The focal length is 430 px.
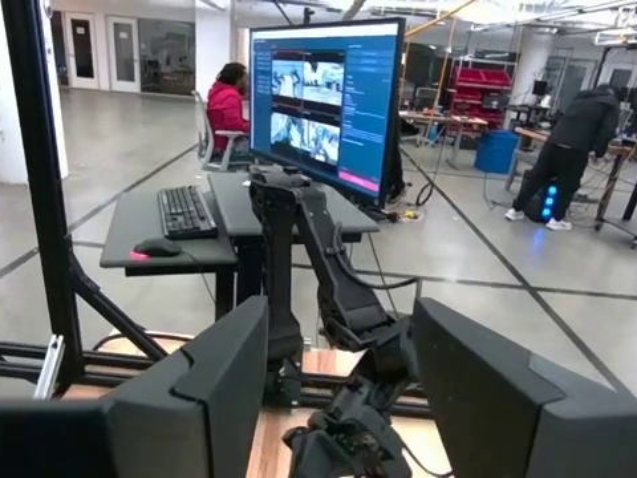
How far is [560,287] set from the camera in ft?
10.96

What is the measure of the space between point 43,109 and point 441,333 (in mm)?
676

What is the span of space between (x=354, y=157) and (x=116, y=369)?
0.73 m

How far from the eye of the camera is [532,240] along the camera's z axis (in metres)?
4.19

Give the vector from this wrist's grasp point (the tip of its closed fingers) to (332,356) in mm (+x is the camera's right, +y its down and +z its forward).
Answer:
(23, 232, 810)

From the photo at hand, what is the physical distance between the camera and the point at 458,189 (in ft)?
17.89

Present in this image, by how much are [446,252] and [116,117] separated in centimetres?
449.2

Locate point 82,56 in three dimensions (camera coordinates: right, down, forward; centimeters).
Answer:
(-285.5, -220.9, 505.9)

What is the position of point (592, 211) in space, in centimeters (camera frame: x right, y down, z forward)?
(310.8, -30.8, 499.2)

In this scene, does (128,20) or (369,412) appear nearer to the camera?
(369,412)

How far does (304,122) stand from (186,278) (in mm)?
1863

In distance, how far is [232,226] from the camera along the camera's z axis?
1169 millimetres

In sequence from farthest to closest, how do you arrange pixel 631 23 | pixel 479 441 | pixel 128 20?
pixel 128 20 → pixel 631 23 → pixel 479 441

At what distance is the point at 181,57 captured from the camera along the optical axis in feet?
17.44

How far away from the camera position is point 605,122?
13.455ft

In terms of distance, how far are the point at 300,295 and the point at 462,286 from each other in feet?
4.11

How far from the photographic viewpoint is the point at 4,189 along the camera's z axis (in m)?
3.72

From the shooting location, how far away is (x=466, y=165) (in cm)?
646.4

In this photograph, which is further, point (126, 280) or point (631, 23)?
point (631, 23)

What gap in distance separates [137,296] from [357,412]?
2397 mm

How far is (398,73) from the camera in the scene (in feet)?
3.13

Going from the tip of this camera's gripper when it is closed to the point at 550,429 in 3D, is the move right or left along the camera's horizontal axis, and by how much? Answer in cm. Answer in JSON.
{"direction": "right", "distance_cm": 2.4}

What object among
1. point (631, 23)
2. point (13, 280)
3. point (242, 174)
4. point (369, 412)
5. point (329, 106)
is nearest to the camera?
point (369, 412)

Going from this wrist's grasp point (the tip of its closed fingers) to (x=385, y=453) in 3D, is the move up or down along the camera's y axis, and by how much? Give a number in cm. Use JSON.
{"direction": "down", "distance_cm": 18.7}

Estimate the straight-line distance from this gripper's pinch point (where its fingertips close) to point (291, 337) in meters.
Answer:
0.67

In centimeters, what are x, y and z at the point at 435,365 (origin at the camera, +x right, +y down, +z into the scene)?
(2.4, 2.6, 9.1)

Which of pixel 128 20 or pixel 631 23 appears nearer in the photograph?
pixel 631 23
